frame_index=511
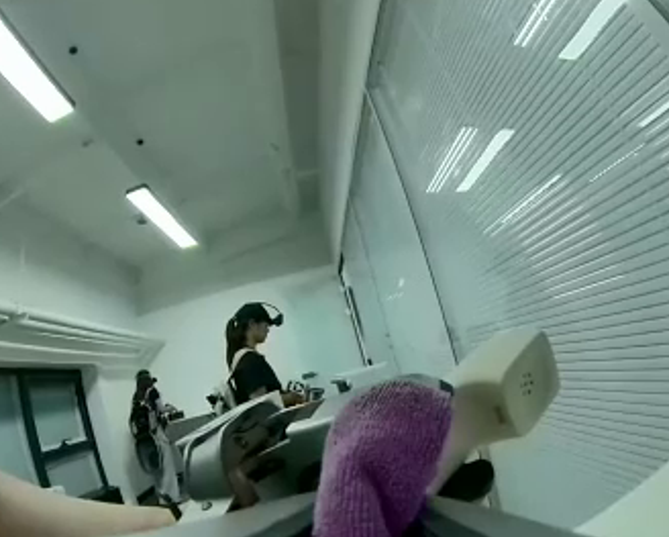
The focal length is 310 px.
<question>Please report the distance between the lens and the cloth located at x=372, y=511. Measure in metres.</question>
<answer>0.06 meters</answer>
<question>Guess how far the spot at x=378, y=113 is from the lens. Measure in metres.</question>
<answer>1.60 meters</answer>
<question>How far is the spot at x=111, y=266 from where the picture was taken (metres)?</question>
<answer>4.17 meters</answer>
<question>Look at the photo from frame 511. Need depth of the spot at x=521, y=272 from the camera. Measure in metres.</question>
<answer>0.73 meters</answer>
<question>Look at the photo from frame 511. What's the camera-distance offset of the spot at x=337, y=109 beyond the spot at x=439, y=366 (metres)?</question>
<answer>0.92 meters</answer>
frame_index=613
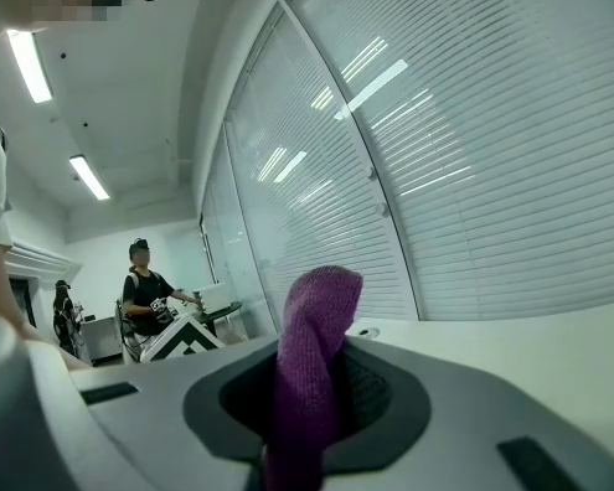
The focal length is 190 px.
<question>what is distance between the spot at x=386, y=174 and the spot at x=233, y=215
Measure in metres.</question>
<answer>1.46 meters</answer>
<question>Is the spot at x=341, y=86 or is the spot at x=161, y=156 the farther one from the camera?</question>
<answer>the spot at x=161, y=156</answer>
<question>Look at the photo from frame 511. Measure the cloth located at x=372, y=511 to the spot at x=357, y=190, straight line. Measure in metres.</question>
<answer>2.42 meters</answer>
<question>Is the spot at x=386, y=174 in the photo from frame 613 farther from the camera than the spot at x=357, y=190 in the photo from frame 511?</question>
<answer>no</answer>
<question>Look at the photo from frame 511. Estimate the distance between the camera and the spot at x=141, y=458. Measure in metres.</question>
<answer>2.86 meters</answer>
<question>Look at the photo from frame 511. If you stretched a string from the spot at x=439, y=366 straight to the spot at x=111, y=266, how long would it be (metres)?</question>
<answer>4.77 meters</answer>
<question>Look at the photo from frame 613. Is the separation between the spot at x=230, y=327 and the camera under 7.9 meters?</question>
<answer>yes</answer>
